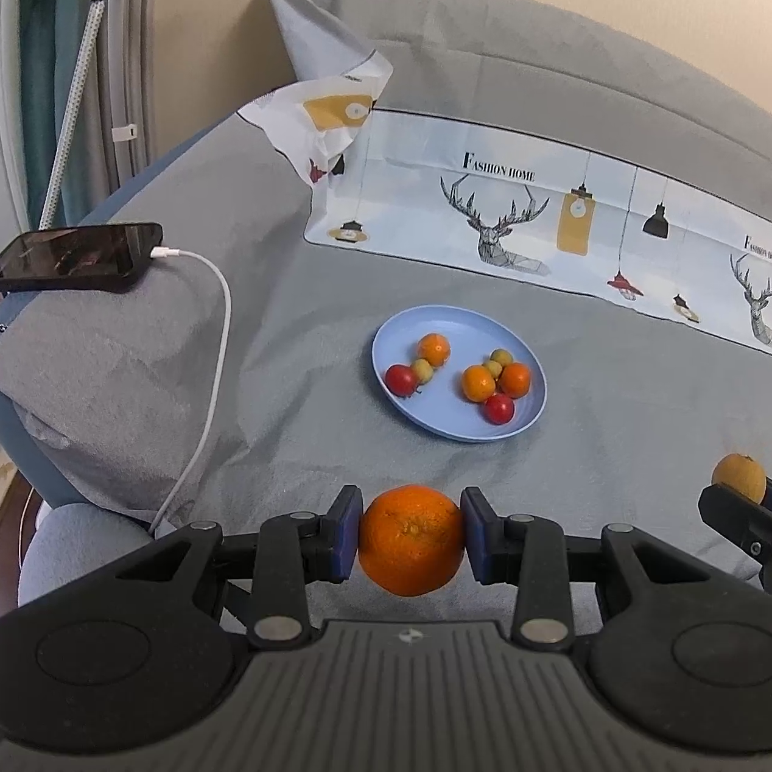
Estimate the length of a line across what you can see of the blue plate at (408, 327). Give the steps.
Real size ~ 19.9 cm
Edge pixels: (375, 335), (540, 414)
Size in pixels = sqrt((540 - 375)**2 + (414 - 335)**2) = 183 px
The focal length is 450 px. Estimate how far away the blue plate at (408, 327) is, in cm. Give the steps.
Depth = focal length * real size / size in pixels = 450 * 19.9 / 183 = 48.9 cm
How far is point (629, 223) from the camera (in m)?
0.729
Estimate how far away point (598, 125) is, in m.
0.642
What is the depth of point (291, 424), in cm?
41.1
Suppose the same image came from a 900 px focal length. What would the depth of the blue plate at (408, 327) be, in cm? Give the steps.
Depth = focal length * real size / size in pixels = 900 * 19.9 / 183 = 97.9 cm
